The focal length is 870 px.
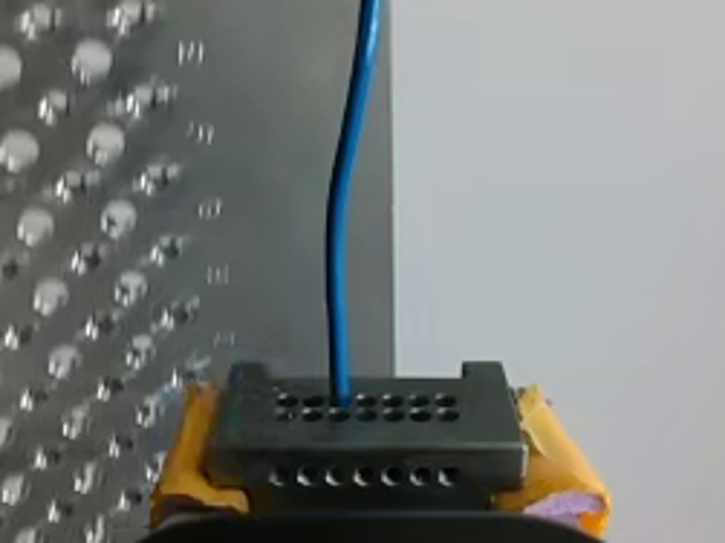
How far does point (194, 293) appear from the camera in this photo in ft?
0.764

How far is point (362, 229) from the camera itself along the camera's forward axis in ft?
0.776

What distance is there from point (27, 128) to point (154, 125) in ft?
0.096

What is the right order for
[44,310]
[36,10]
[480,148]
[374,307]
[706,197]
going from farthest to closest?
[706,197]
[480,148]
[374,307]
[44,310]
[36,10]

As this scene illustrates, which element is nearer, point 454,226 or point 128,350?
point 128,350

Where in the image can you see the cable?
[339, 287]

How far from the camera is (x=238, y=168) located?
221mm

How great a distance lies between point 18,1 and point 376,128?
0.089 m

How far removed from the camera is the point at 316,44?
213 millimetres

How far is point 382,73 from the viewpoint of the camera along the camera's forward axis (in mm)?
221

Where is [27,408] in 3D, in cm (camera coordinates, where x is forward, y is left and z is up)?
(23.6, 9.1, -3.7)

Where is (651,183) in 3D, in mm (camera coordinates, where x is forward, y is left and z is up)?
(294, -96, 29)

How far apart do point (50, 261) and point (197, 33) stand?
0.225 feet

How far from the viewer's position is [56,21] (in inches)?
7.80

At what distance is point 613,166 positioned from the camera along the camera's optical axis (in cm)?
28.7

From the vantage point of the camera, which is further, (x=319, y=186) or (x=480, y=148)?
(x=480, y=148)

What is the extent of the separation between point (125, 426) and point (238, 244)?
0.063m

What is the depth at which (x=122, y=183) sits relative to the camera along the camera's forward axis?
21.6cm
